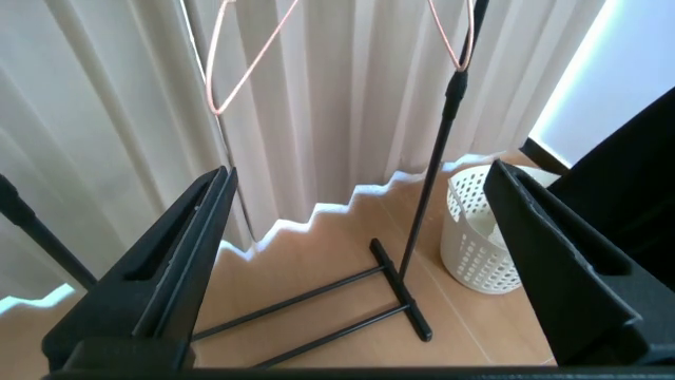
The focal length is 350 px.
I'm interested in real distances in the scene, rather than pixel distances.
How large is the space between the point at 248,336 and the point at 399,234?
0.681 meters

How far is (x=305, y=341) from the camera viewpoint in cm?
111.5

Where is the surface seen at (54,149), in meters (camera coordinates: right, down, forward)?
(-0.660, -0.095, 0.805)

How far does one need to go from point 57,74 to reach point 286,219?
851mm

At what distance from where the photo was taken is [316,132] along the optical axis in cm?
116.4

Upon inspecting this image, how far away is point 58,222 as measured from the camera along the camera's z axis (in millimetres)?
968

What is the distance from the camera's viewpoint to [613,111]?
51.64 inches

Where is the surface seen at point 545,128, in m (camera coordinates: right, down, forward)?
(0.992, -0.288, 1.597)

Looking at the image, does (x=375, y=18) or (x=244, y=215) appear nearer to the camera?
(x=375, y=18)

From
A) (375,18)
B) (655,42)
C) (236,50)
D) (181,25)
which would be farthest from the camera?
(655,42)

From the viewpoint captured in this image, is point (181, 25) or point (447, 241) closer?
point (181, 25)

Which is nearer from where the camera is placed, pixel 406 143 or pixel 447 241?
pixel 447 241

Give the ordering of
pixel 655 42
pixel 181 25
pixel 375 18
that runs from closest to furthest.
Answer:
pixel 181 25
pixel 375 18
pixel 655 42

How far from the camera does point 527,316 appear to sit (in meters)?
1.172

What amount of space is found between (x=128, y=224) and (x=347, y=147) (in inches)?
29.32

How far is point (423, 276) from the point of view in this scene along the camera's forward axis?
127.6 cm

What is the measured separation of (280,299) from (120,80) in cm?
82.4

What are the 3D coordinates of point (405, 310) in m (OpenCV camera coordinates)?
(0.246, 0.416, 1.179)

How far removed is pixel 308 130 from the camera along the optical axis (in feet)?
3.722

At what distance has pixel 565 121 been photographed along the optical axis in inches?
58.99

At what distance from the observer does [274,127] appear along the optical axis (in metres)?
1.044

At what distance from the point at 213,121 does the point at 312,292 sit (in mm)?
668

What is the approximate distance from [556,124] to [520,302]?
33.33 inches
